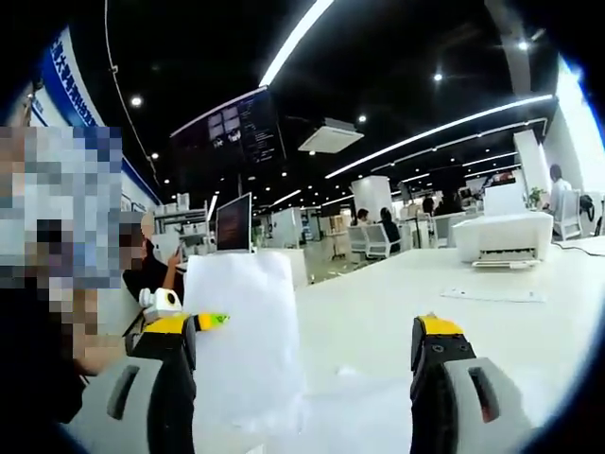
### How far away does the desk located at (378, 312) sit from the point where this was shot?
0.399 m, roughly.

### What distance is the surface at (137, 200) from the camera at?
Its depth is about 2.732 m.

### If I'm looking through this camera, how far away is the surface at (385, 170)?
The depth is 5.398 m.

